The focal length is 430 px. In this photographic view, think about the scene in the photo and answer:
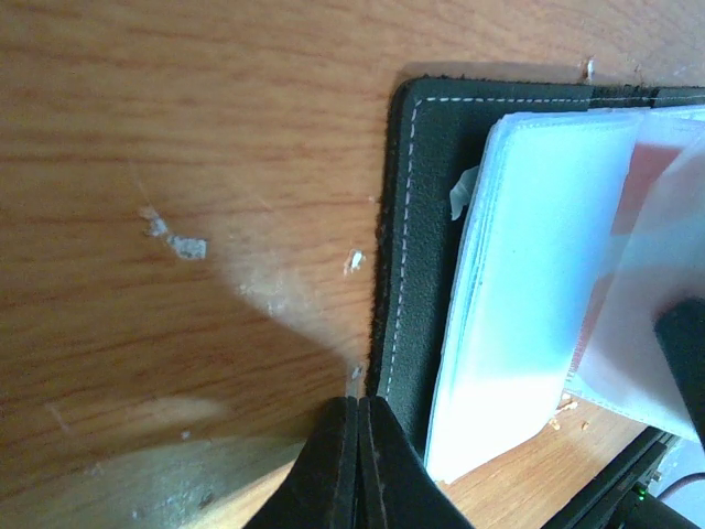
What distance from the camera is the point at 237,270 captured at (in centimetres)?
6.7

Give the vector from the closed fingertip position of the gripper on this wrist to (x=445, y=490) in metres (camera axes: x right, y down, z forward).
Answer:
(0.033, 0.044, 0.055)

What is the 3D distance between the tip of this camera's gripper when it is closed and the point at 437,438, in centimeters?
2.6

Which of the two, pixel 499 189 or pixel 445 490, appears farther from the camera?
pixel 445 490

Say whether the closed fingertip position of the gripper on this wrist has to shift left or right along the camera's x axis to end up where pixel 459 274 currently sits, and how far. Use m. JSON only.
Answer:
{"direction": "right", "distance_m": 0.022}

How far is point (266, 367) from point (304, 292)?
0.015 m

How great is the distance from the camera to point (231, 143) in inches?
2.32

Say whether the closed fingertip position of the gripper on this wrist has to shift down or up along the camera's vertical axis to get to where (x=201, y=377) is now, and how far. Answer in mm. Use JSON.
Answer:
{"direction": "up", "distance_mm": 17}

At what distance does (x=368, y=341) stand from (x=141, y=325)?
1.86 inches

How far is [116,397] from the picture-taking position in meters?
0.062

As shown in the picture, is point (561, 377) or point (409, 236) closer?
point (409, 236)

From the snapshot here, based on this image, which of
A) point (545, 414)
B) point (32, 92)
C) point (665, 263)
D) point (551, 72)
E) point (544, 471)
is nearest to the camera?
point (32, 92)

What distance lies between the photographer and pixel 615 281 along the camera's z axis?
0.445 ft

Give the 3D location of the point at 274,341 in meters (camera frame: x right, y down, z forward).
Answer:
(-0.013, 0.013, 0.077)

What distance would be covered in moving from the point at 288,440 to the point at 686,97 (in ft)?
0.563

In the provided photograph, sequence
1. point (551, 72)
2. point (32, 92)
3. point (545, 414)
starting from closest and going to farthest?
point (32, 92), point (551, 72), point (545, 414)

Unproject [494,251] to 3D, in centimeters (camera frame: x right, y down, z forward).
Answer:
(3.0, -0.3, 9.0)

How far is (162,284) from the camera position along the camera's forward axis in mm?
60

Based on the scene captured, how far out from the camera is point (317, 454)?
0.067m

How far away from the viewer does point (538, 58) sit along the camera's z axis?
93mm

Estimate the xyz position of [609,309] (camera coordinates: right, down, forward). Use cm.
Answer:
(8.5, 1.4, 14.0)

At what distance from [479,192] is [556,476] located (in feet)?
0.747

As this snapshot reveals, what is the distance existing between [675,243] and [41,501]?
0.512ft

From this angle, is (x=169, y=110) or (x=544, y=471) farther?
(x=544, y=471)

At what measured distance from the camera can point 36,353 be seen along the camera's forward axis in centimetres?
5.3

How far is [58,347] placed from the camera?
5.5 cm

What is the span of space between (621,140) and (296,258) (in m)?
0.090
